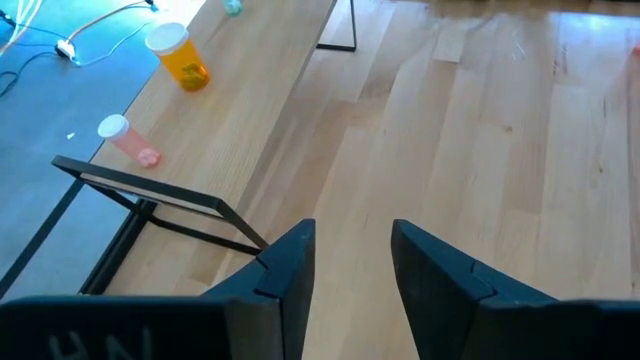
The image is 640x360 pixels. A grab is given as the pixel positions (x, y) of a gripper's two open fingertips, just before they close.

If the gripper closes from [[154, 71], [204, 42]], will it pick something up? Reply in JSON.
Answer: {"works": true}

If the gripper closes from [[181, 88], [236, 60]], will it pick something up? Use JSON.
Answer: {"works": false, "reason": "misses"}

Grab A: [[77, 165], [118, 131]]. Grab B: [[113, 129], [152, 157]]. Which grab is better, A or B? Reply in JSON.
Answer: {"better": "B", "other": "slips"}

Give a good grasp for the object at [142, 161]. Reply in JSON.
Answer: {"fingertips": [[113, 159], [149, 127]]}

